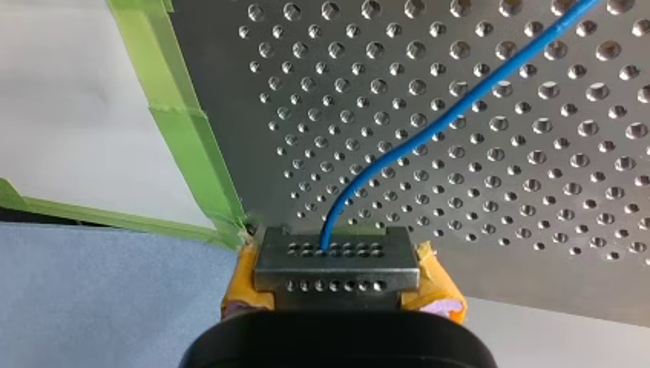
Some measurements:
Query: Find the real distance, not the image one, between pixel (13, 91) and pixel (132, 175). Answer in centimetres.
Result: 10.8
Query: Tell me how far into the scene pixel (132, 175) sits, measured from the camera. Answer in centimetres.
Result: 38.6
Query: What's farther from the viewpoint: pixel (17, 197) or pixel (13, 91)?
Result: pixel (17, 197)
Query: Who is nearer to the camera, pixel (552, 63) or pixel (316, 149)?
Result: pixel (552, 63)
